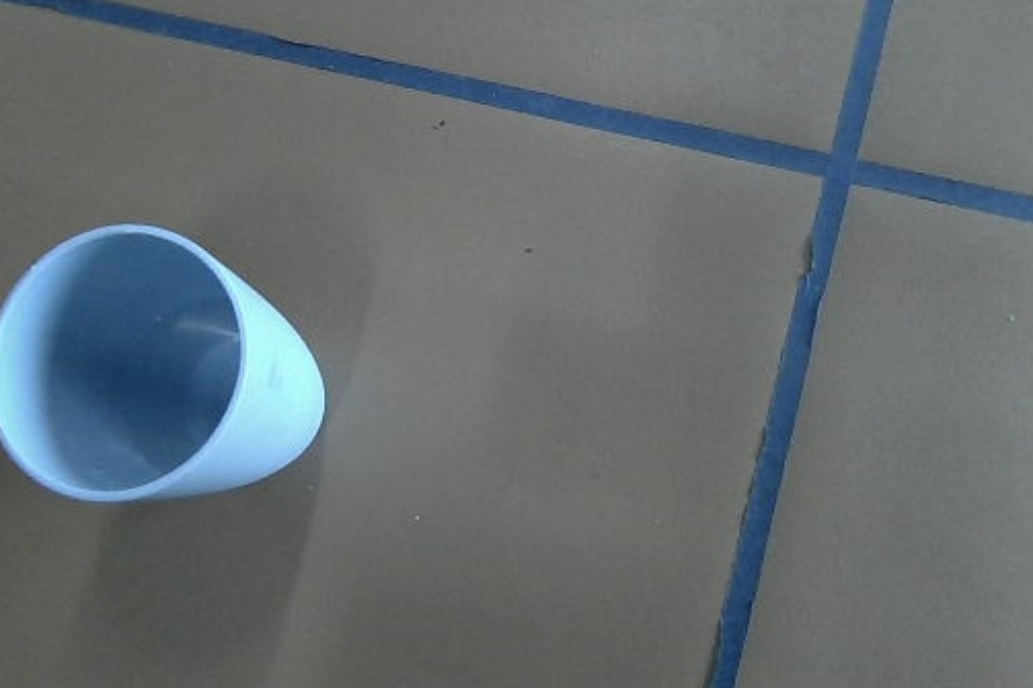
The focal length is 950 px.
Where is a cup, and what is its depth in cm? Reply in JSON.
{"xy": [146, 376], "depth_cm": 34.8}
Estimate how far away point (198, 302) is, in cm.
34.2
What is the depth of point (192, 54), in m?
0.403
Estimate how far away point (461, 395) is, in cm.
36.7
